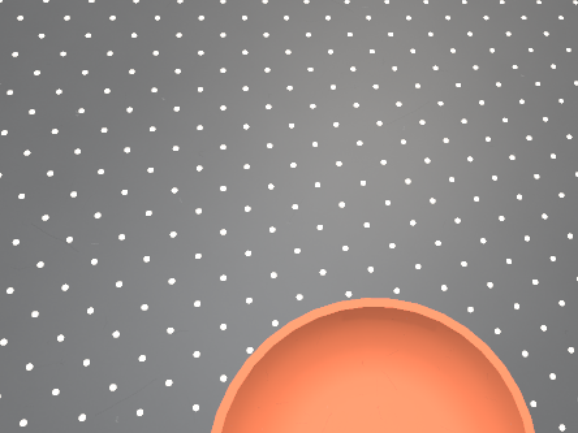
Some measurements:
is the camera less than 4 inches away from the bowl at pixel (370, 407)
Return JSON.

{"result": false}

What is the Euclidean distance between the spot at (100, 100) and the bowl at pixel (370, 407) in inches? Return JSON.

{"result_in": 6}

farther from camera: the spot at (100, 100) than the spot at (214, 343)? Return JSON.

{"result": true}

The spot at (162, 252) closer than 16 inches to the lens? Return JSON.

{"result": true}

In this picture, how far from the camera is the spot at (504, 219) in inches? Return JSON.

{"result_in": 9}

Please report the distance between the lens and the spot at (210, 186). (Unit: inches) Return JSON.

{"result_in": 10}

